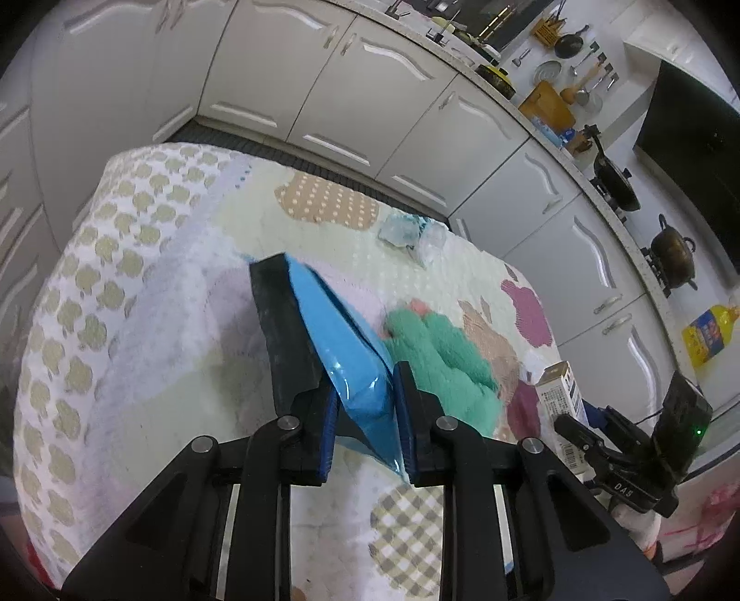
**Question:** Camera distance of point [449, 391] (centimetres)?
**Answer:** 16.8 cm.

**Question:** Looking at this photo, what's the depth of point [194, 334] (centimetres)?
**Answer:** 14.3 cm.

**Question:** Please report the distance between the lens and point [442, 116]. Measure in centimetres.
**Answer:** 99.8 cm.

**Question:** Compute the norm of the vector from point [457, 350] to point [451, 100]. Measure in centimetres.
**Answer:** 117.8 cm.

